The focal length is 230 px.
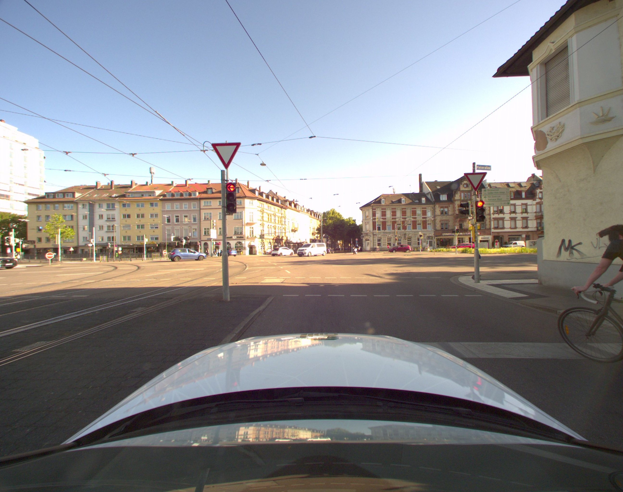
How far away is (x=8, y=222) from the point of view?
212 ft

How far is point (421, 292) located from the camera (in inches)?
293

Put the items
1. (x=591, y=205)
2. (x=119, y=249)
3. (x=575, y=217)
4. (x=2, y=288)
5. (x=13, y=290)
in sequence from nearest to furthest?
(x=591, y=205) → (x=575, y=217) → (x=13, y=290) → (x=2, y=288) → (x=119, y=249)

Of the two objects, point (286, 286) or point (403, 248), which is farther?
point (403, 248)

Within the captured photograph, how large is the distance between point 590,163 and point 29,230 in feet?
313

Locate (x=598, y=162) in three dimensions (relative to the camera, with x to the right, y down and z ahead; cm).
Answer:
(728, -210, 601)

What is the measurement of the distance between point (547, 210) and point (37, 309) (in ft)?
47.6

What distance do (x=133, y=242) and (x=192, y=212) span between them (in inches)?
652

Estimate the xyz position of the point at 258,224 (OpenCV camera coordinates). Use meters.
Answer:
(-14.82, -5.30, 60.67)

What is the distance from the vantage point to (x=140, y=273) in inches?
539

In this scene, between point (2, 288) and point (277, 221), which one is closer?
point (2, 288)

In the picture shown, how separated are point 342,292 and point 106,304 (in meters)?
6.48

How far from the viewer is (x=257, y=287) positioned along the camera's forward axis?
26.4 feet

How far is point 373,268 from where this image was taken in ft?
46.6

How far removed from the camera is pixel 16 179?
2989 inches

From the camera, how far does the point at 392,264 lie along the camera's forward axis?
17.1 meters

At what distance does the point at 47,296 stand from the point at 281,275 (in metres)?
8.08

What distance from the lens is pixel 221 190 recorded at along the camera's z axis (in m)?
6.35

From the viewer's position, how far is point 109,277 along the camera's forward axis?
12.3 metres

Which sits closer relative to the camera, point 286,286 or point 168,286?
point 286,286

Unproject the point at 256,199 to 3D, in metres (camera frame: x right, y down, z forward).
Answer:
(-15.10, -11.31, 59.64)

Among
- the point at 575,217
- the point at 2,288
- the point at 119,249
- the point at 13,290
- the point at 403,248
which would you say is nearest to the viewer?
the point at 575,217

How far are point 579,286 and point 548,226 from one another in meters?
6.02
